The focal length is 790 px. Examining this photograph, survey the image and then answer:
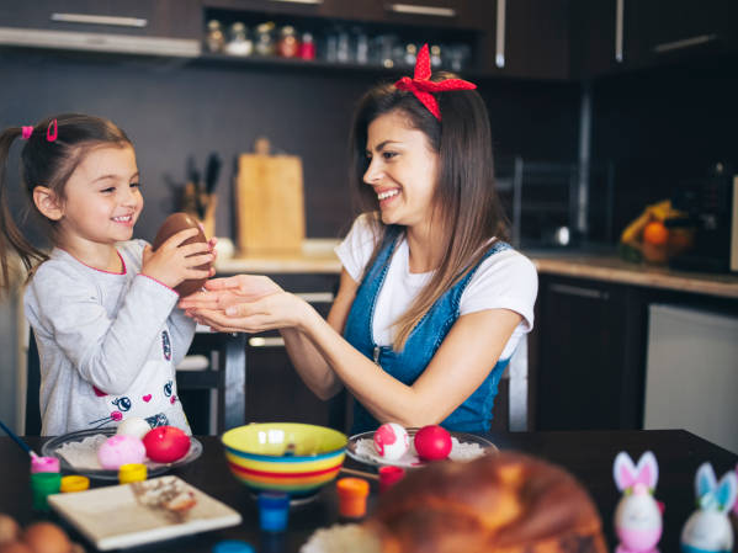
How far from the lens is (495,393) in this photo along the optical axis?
1.51 metres

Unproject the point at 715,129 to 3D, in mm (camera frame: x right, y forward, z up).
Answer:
(1335, 3048, 565)

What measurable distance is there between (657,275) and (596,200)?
1.23m

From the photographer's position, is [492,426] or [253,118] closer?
[492,426]

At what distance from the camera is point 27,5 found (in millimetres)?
2769

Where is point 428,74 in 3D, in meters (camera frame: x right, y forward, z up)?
(0.12, 1.56, 0.40)

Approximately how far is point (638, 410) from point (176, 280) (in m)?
1.90

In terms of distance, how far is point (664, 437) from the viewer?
1196mm

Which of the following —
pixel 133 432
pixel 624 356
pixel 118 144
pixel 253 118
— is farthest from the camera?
pixel 253 118

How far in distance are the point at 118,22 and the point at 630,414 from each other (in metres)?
2.28

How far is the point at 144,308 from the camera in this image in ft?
4.18

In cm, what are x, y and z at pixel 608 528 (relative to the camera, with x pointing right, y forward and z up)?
(25, 82, -26)

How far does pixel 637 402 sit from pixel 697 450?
1635mm

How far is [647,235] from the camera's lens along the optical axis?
9.36 feet

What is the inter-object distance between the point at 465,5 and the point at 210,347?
2.26m

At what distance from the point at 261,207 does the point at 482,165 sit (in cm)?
177

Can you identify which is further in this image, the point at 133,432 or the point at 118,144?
the point at 118,144

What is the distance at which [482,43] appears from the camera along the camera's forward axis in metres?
3.30

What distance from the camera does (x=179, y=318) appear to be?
59.6 inches

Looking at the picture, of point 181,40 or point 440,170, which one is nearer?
point 440,170

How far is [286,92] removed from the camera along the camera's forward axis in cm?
342

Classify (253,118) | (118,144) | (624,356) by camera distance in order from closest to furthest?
1. (118,144)
2. (624,356)
3. (253,118)

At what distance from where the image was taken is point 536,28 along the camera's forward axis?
3.39m
